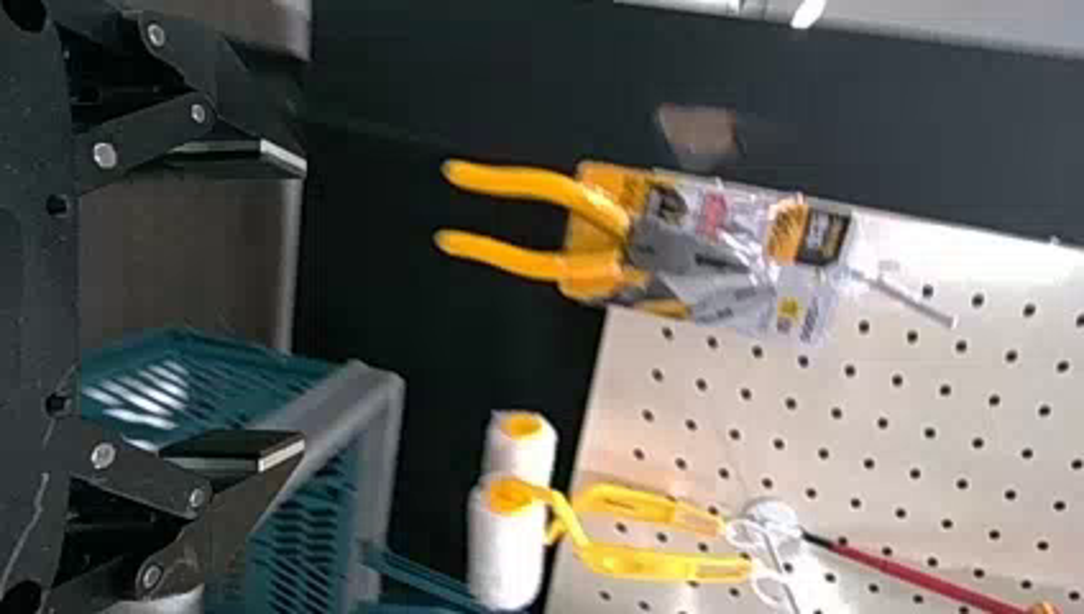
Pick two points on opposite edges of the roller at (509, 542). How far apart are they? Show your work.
Real span ≈ 4.2 cm
Edge pixels: (469, 542), (543, 542)
Span in the image = 543 − 469 = 74 px
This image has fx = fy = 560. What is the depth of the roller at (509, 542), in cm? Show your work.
Distance from the camera = focal length × real span / span in the image = 560 × 4.2 / 74 = 31.8 cm
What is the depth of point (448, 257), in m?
0.438
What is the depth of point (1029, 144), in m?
0.351
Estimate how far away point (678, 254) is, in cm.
26.8
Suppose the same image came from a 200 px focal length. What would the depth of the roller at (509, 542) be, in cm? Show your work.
Distance from the camera = focal length × real span / span in the image = 200 × 4.2 / 74 = 11.4 cm
